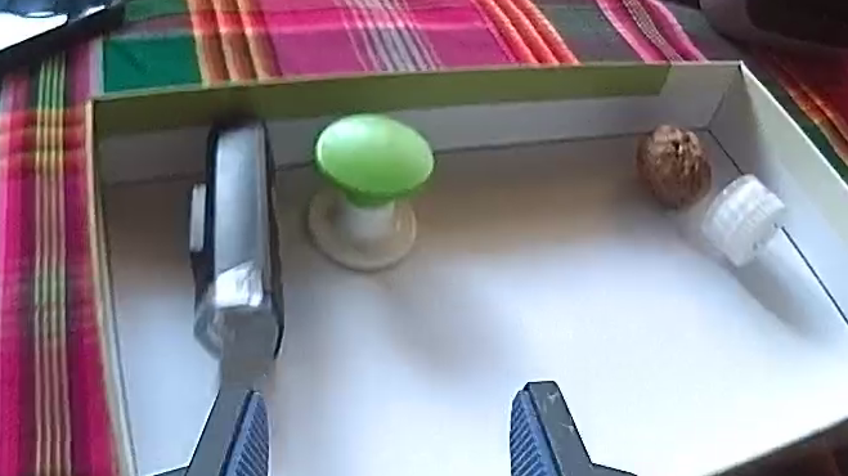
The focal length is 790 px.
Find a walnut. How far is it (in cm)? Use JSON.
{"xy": [674, 164], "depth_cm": 25.7}
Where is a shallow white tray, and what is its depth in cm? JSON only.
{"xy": [813, 155], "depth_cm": 25.7}
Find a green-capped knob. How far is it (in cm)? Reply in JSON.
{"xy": [372, 187], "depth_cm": 21.3}
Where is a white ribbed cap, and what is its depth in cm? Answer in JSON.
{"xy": [743, 219], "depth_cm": 24.3}
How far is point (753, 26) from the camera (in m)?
0.357
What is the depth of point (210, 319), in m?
0.187
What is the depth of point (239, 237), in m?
0.197
